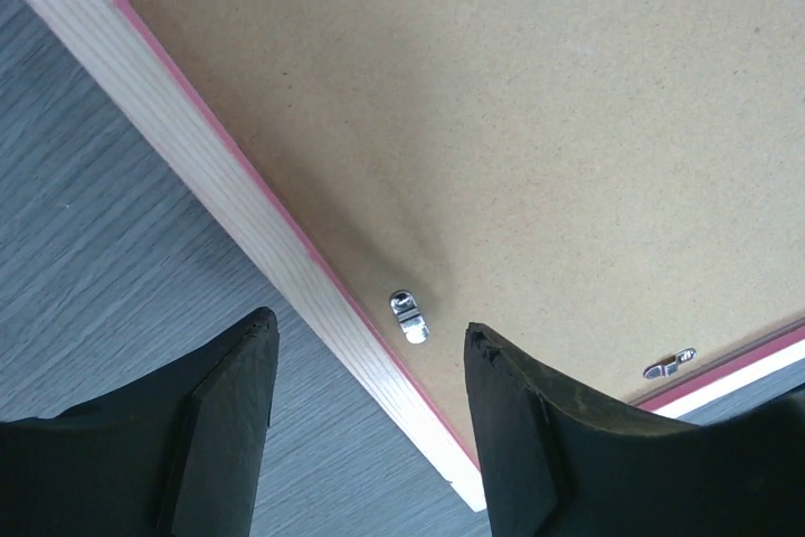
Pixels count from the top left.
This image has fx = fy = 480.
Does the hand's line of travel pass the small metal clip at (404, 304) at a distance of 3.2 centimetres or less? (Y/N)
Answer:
Y.
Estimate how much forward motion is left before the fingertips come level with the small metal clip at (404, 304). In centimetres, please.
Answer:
About 1.8 centimetres.
